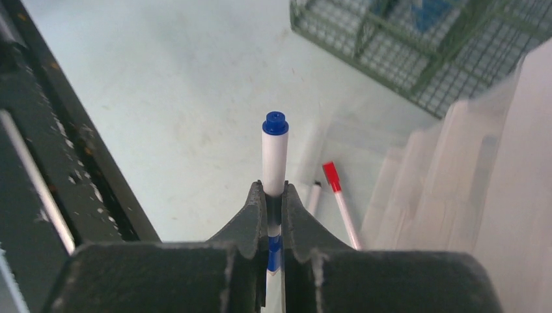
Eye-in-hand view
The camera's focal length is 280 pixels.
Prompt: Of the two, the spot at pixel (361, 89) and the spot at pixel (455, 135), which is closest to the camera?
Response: It's the spot at pixel (455, 135).

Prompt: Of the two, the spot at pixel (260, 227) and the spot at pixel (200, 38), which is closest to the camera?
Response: It's the spot at pixel (260, 227).

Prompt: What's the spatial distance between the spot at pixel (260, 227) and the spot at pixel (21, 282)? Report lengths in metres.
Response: Around 0.37 m, point to point.

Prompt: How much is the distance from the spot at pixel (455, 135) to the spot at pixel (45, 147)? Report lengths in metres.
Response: I'd say 0.43 m.

